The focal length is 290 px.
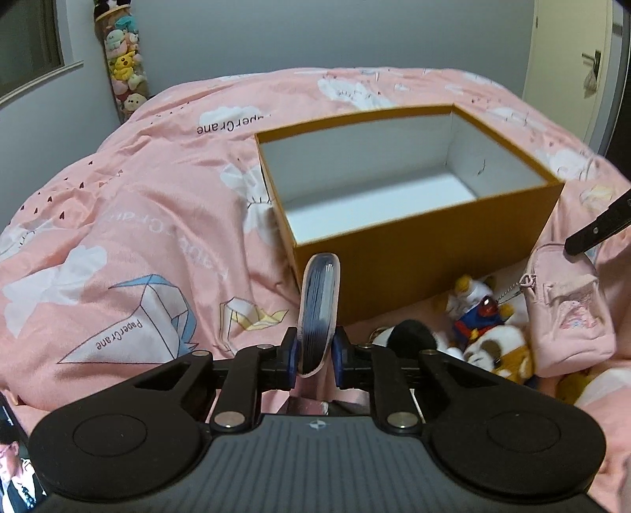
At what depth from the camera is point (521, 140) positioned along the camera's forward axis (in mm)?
405

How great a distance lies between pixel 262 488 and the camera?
4.0 centimetres

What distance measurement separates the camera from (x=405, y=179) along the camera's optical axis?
16.52 inches

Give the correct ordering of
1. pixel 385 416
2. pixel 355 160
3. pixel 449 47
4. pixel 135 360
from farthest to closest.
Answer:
pixel 449 47 → pixel 355 160 → pixel 135 360 → pixel 385 416

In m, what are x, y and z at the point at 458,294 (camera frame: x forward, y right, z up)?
(0.248, 0.130, -0.029)

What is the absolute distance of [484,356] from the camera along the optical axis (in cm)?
21.5

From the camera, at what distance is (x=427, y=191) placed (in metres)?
0.40

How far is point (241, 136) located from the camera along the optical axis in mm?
520

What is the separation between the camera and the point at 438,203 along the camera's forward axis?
383 mm

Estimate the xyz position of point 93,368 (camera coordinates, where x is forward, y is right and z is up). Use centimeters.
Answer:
(14.6, -14.9, -7.0)

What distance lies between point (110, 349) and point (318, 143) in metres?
0.32

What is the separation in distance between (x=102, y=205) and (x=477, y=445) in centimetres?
51.6

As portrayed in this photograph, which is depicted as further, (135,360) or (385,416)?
(135,360)

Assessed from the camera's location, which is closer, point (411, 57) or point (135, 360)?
point (135, 360)

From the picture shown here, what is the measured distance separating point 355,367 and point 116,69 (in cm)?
233.2

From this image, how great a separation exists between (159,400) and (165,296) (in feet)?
0.59

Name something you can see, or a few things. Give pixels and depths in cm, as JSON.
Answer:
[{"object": "flat pink-edged pouch", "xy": [318, 312], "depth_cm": 14.4}, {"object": "orange box", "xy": [426, 272], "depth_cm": 24.7}]

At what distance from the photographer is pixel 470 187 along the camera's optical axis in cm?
39.6
